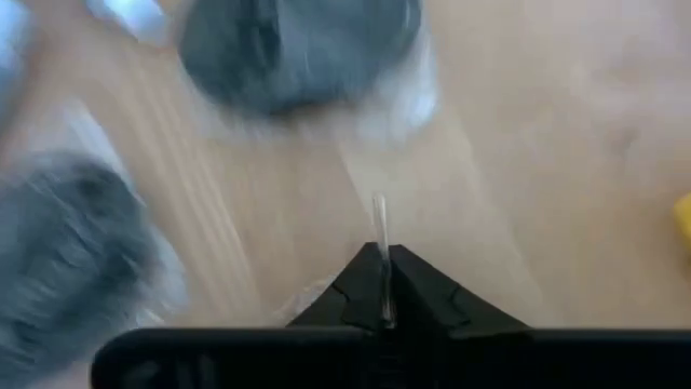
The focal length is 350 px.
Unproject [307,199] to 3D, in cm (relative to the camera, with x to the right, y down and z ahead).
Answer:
(-1.6, 0.0, 13.6)

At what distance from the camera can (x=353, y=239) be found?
132 millimetres

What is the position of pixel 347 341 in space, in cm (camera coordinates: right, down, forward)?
(0.0, 1.4, 3.5)

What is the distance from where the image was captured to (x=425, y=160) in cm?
13.6

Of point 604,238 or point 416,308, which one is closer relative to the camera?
point 416,308

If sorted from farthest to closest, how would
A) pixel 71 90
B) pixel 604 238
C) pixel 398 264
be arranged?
1. pixel 71 90
2. pixel 604 238
3. pixel 398 264

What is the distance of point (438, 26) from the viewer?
147 mm

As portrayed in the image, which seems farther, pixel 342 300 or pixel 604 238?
pixel 604 238

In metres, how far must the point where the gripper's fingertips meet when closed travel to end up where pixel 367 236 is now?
0.023

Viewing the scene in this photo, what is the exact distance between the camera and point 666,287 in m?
0.123

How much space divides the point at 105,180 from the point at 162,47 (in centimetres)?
6.2

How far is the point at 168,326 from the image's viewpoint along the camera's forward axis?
0.129 meters

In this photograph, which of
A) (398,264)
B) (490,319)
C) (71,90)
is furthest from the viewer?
(71,90)

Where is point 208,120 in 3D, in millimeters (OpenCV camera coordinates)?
(-57, -32, 144)

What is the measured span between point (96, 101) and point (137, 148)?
0.098 feet

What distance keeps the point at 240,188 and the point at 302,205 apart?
0.085 ft

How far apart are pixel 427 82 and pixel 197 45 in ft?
0.312

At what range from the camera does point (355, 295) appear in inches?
2.77

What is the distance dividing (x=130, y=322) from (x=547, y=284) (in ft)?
0.506

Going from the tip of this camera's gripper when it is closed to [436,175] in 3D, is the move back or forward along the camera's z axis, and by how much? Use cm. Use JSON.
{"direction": "forward", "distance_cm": 2.6}

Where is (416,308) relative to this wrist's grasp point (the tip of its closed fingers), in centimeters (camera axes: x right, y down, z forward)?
(0.4, 0.4, -3.6)

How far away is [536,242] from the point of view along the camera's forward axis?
128 mm

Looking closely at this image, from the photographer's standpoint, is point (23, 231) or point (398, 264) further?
point (23, 231)

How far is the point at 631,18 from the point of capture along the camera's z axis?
0.469ft

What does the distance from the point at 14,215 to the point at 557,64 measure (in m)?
0.223

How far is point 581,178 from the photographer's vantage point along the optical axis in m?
0.132

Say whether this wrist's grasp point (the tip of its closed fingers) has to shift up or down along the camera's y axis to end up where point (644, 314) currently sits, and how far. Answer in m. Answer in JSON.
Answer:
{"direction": "down", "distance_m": 0.022}
